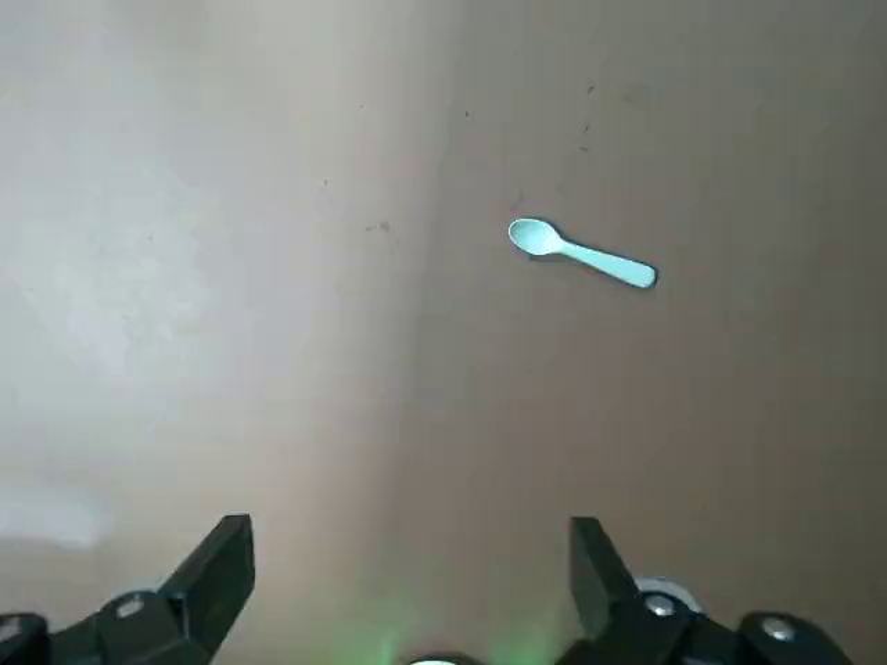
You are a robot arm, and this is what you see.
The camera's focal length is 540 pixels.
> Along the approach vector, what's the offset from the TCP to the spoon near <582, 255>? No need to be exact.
40 centimeters
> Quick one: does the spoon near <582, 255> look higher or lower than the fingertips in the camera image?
higher
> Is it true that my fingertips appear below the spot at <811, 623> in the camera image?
no
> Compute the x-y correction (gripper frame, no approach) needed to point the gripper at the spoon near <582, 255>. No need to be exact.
15 centimeters right, 9 centimeters up
